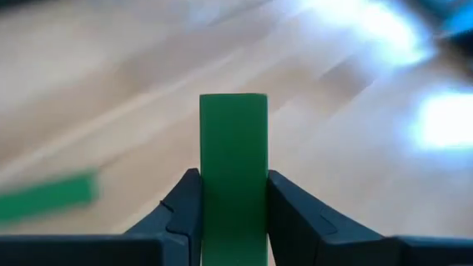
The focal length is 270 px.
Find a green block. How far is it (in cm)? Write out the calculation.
Position in the image: (43, 198)
Opposite edges: (37, 183), (44, 212)
Size in the image = √((44 - 37)² + (212 - 183)²) = 30 px
Real size ≈ 2.5 cm
Depth = focal length × real size / size in the image = 270 × 2.5 / 30 = 22.5 cm
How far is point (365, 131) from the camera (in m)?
0.349
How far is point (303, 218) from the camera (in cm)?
6.9
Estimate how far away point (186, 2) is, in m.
0.343
